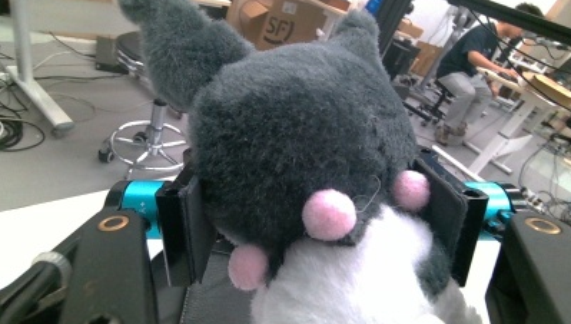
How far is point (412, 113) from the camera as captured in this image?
3408 mm

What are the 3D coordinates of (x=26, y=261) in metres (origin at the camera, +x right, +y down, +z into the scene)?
(-0.199, 0.076, 0.233)

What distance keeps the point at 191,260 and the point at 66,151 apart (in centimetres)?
135.2

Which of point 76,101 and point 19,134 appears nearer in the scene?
point 19,134

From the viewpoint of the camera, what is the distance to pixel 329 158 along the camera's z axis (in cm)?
7.9

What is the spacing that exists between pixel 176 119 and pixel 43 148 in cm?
59.3

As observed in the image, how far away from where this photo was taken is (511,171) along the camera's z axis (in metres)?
2.794

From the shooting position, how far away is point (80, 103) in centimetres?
141.5

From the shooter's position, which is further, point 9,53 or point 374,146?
point 9,53

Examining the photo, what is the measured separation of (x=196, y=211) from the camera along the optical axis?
82mm

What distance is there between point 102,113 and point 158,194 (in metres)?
1.583

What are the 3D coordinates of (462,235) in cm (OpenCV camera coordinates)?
(4.4, 1.8, 7.8)

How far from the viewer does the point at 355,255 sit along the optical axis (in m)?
0.072

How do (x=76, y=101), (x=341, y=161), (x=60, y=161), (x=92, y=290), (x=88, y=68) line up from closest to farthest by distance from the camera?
(x=92, y=290), (x=341, y=161), (x=60, y=161), (x=76, y=101), (x=88, y=68)

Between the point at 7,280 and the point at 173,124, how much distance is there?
139.3 centimetres

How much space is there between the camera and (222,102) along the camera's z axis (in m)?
0.079

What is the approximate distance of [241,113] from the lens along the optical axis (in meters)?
0.078
